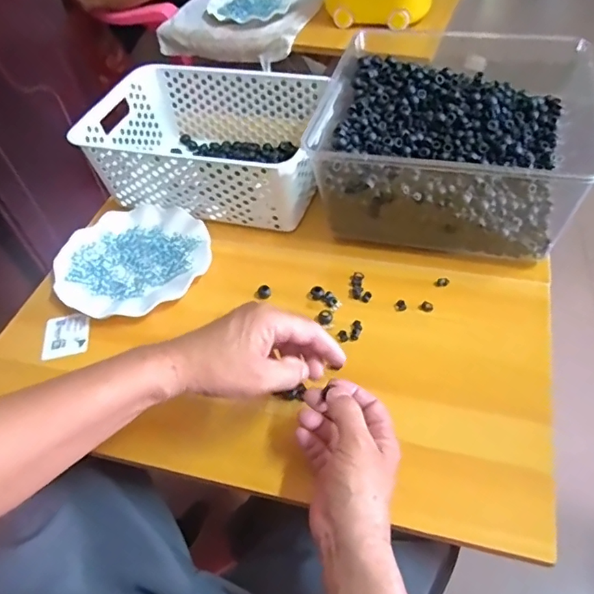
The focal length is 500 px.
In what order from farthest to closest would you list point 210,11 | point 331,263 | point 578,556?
point 210,11 → point 578,556 → point 331,263

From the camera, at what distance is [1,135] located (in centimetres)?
90.7

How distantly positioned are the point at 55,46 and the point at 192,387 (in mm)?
941

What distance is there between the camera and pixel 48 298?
2.043ft

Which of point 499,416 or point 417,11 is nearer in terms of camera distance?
point 499,416

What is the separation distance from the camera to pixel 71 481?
532 millimetres

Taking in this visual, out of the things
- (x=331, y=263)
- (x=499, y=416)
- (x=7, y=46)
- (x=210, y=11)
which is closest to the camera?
(x=499, y=416)

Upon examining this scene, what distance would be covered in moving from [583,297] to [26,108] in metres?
1.147

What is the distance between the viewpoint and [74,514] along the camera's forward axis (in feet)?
1.659

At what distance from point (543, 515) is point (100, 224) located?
1.964 feet

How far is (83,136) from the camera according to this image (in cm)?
65.7

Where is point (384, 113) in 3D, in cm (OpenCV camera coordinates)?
(11.4, -23.5, 64.9)

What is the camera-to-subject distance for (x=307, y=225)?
0.659 metres

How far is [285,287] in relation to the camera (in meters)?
0.588

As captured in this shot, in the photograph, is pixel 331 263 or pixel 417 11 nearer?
pixel 331 263

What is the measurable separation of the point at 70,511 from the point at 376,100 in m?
0.596

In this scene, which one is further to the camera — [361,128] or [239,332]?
[361,128]

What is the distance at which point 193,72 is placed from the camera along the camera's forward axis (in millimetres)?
733

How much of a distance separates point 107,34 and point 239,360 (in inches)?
58.08

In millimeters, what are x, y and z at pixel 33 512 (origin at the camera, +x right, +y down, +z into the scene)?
(-261, 214, 503)

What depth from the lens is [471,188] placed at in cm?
54.6

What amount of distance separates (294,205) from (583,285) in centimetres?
76.2

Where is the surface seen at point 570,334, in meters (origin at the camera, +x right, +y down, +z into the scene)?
(0.547, 0.075, 0.980)
